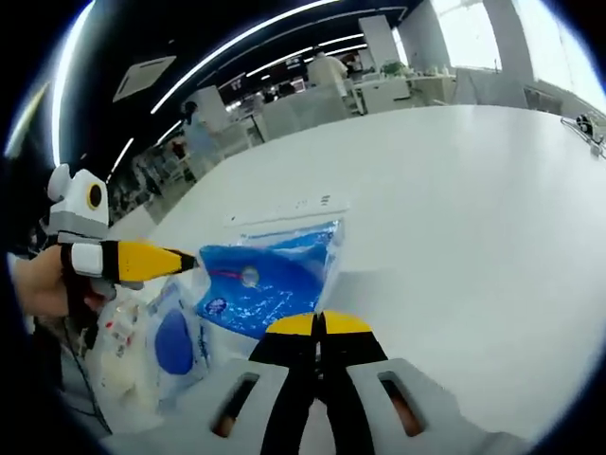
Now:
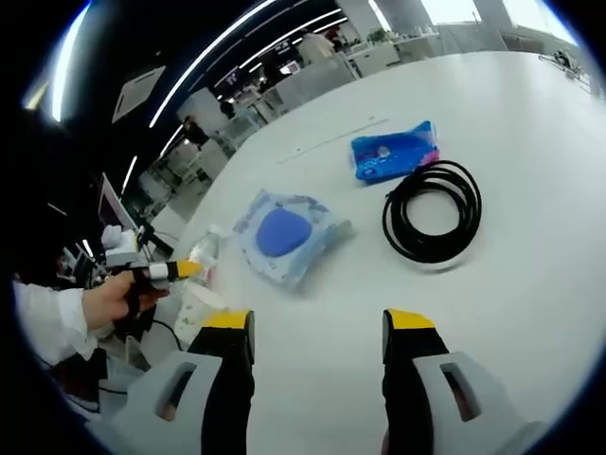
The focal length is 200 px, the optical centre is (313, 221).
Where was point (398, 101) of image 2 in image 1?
[374, 174]
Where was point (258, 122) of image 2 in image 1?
[251, 137]
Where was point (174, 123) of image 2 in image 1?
[176, 114]
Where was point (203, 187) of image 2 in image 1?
[185, 188]
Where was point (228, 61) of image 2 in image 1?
[240, 65]
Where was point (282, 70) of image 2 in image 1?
[292, 84]
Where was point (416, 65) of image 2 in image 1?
[422, 111]
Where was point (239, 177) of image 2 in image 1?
[185, 220]
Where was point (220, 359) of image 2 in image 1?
on the gripper
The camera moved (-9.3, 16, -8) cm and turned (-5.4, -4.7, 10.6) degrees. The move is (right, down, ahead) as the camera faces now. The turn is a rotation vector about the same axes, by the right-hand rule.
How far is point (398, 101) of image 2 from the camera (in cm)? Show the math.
Same point in image 1: (374, 174)
Lens distortion: too large to triangulate
Depth by eye ~ 39.6 cm
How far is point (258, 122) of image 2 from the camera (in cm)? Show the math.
Same point in image 1: (251, 137)
Lens distortion: too large to triangulate
Depth by eye ~ 310.6 cm
